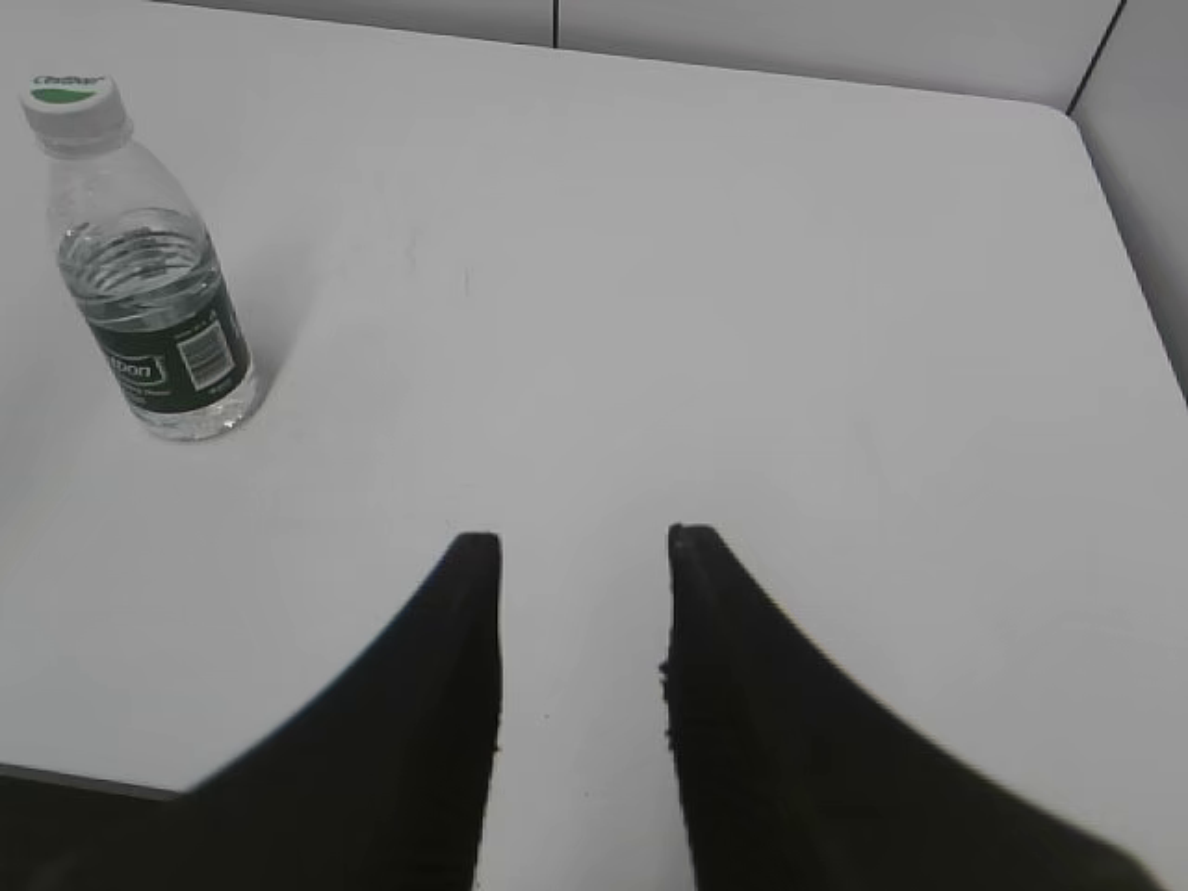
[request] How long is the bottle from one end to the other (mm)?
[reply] 163
